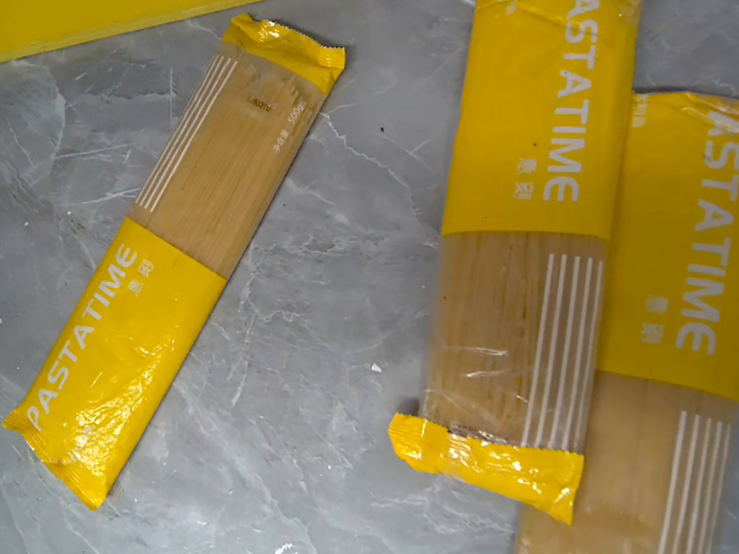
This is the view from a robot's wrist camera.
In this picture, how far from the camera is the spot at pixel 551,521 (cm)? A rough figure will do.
Roughly 26 cm from the viewpoint.
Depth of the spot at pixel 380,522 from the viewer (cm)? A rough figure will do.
The depth is 29 cm.
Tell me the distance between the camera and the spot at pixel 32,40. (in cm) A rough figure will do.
39 cm.
